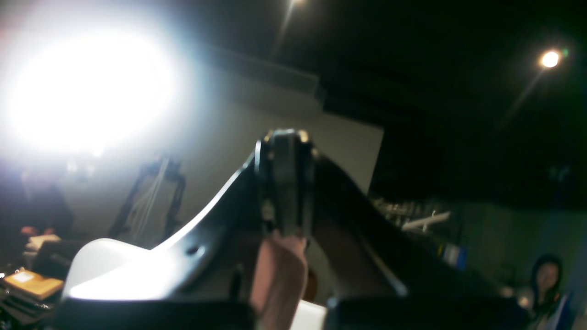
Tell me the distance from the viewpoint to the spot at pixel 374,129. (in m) I'd say 2.56 meters.
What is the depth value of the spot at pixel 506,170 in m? Somewhere near 2.54 meters.
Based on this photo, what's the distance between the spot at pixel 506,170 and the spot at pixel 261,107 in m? I'd say 2.57 meters.
